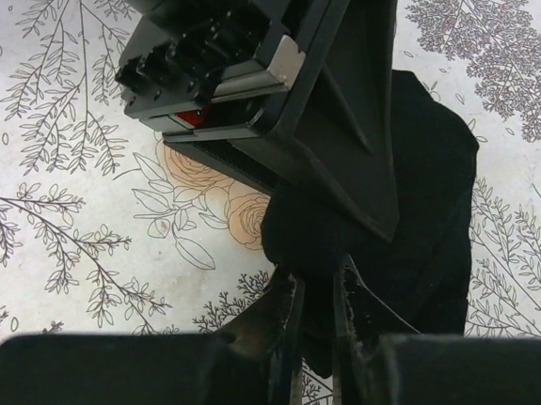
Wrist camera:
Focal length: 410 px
The camera is separated from point (334, 198) by 122 millimeters.
Point (453, 251) has a depth from the camera of 174 millimeters.
The photo places point (517, 73) at a depth of 224 millimeters.
